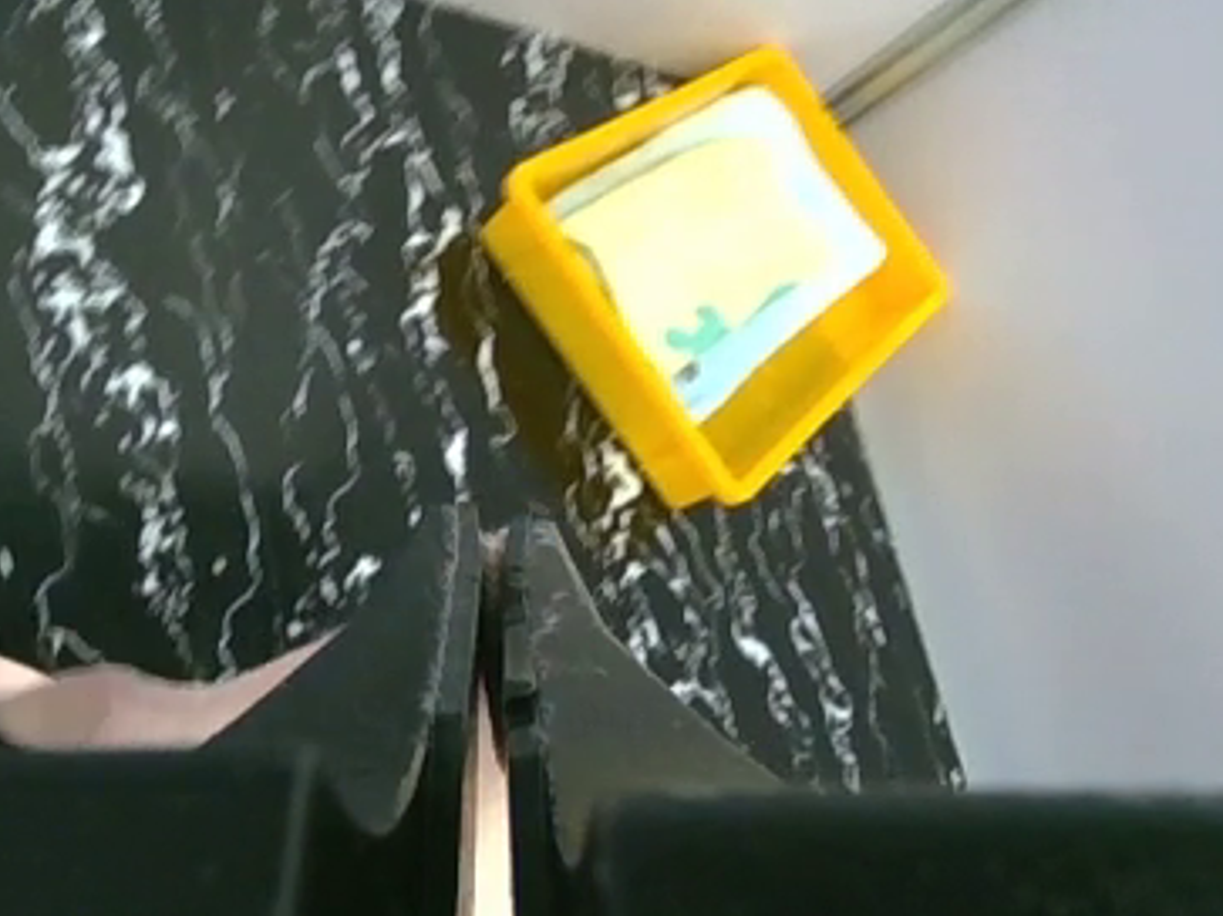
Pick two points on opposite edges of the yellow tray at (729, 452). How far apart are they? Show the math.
Actual span ≈ 24.8 cm
Edge pixels: (613, 118), (828, 420)
Span in pixels = √((828 − 613)² + (420 − 118)²) = 371 px
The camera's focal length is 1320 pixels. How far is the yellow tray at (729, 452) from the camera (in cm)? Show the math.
Depth = focal length × actual span / span in pixels = 1320 × 24.8 / 371 = 88.2 cm
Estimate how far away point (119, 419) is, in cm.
64.3
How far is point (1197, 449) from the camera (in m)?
0.882
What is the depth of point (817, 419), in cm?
87.3
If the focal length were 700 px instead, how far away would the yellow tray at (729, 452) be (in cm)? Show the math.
Depth = focal length × actual span / span in pixels = 700 × 24.8 / 371 = 46.8 cm
